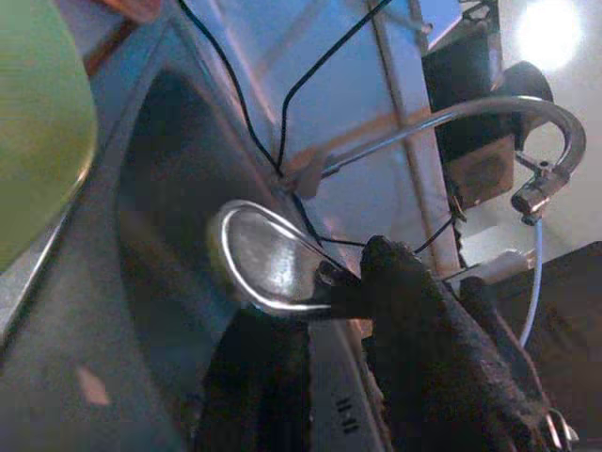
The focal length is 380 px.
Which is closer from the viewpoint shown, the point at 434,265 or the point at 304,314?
the point at 304,314

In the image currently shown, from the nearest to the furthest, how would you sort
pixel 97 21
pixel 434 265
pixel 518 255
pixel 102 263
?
pixel 102 263
pixel 97 21
pixel 518 255
pixel 434 265

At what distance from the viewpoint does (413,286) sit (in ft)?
0.248

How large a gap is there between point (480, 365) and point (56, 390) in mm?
82

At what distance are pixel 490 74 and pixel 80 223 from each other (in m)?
0.629

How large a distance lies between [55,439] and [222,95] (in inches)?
14.96

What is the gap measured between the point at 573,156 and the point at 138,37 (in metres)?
0.379

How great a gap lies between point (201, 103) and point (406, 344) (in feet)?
1.112

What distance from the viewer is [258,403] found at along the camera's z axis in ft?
0.225

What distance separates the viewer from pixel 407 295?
74 mm

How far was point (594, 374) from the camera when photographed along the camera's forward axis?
18.35 inches

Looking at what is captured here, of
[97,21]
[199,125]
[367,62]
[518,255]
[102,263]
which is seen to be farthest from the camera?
[518,255]

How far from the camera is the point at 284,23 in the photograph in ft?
1.361

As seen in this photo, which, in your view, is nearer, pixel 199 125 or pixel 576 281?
pixel 199 125

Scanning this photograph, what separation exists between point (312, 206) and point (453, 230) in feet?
0.871

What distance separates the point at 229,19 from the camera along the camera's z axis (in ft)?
1.336

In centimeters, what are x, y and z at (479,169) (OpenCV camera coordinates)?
(29.3, -9.5, 61.9)

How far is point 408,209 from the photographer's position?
625mm

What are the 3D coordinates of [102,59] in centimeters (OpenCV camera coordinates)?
(-9.6, -8.1, 18.2)

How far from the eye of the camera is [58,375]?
0.081 metres

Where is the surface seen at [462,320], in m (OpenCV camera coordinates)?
(0.029, 0.017, 0.067)

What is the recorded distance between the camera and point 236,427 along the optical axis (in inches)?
2.57

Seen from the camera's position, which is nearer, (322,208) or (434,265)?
(322,208)
